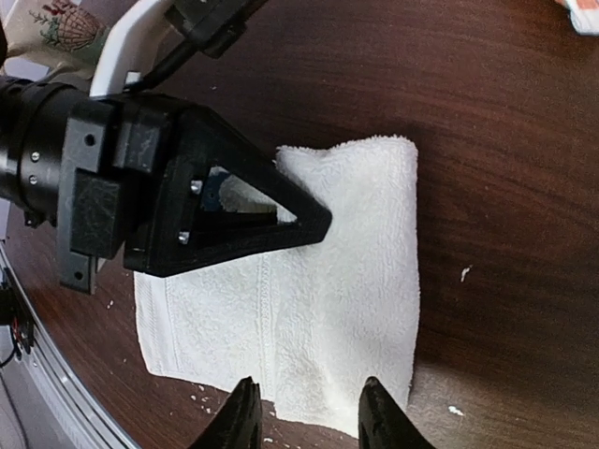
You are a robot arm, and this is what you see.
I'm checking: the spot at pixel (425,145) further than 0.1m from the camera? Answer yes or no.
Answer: Yes.
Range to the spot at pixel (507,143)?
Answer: 0.13m.
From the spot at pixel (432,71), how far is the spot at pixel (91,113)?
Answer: 0.15m.
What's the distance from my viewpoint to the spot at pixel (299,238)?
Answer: 0.14m.
